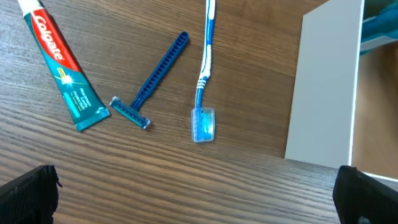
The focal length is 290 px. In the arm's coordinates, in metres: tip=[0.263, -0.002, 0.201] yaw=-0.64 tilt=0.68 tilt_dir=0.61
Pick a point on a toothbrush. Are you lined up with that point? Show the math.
Toothbrush: pixel (205, 51)
Going straight down, the gripper lands at: (146, 146)
Error right in the picture: about 0.061 m
Error up in the picture: about 0.105 m
Picture right, in the arm's axes = (cos(yaw), sin(yaw)) = (cos(-0.64), sin(-0.64)) = (0.802, -0.597)
Picture up, in the arm's axes = (-sin(yaw), cos(yaw)) = (0.597, 0.802)
Move = error right * picture right + error up * picture up = 0.061 * (0.802, -0.597) + 0.105 * (0.597, 0.802) = (0.112, 0.048) m
Goal = tip + move = (0.263, -0.002) + (0.112, 0.048) = (0.375, 0.046) m
Distance to move = sqrt(0.112^2 + 0.048^2) = 0.122 m
Lined up (within 0.02 m)? 0.122 >= 0.02, so no
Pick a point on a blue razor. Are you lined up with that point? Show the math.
Blue razor: pixel (154, 79)
Going straight down, the gripper lands at: (146, 146)
Error right in the picture: about 0.007 m
Error up in the picture: about 0.070 m
Picture right, in the arm's axes = (cos(yaw), sin(yaw)) = (cos(-0.64), sin(-0.64)) = (0.802, -0.597)
Picture up, in the arm's axes = (-sin(yaw), cos(yaw)) = (0.597, 0.802)
Move = error right * picture right + error up * picture up = 0.007 * (0.802, -0.597) + 0.070 * (0.597, 0.802) = (0.047, 0.052) m
Goal = tip + move = (0.263, -0.002) + (0.047, 0.052) = (0.310, 0.050) m
Distance to move = sqrt(0.047^2 + 0.052^2) = 0.070 m
Lined up (within 0.02 m)? 0.070 >= 0.02, so no
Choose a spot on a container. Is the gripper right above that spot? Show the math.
Container: pixel (321, 86)
Going straight down, the gripper lands at: (146, 146)
Error right in the picture: about 0.176 m
Error up in the picture: about 0.064 m
Picture right, in the arm's axes = (cos(yaw), sin(yaw)) = (cos(-0.64), sin(-0.64)) = (0.802, -0.597)
Picture up, in the arm's axes = (-sin(yaw), cos(yaw)) = (0.597, 0.802)
Move = error right * picture right + error up * picture up = 0.176 * (0.802, -0.597) + 0.064 * (0.597, 0.802) = (0.179, -0.054) m
Goal = tip + move = (0.263, -0.002) + (0.179, -0.054) = (0.442, -0.056) m
Distance to move = sqrt(0.179^2 + (-0.054)^2) = 0.187 m
Lined up (within 0.02 m)? 0.187 >= 0.02, so no
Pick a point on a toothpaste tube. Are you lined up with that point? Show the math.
Toothpaste tube: pixel (59, 61)
Going straight down, the gripper lands at: (146, 146)
Error right in the picture: about -0.087 m
Error up in the picture: about 0.082 m
Picture right, in the arm's axes = (cos(yaw), sin(yaw)) = (cos(-0.64), sin(-0.64)) = (0.802, -0.597)
Picture up, in the arm's axes = (-sin(yaw), cos(yaw)) = (0.597, 0.802)
Move = error right * picture right + error up * picture up = -0.087 * (0.802, -0.597) + 0.082 * (0.597, 0.802) = (-0.021, 0.118) m
Goal = tip + move = (0.263, -0.002) + (-0.021, 0.118) = (0.242, 0.116) m
Distance to move = sqrt((-0.021)^2 + 0.118^2) = 0.120 m
Lined up (within 0.02 m)? 0.120 >= 0.02, so no
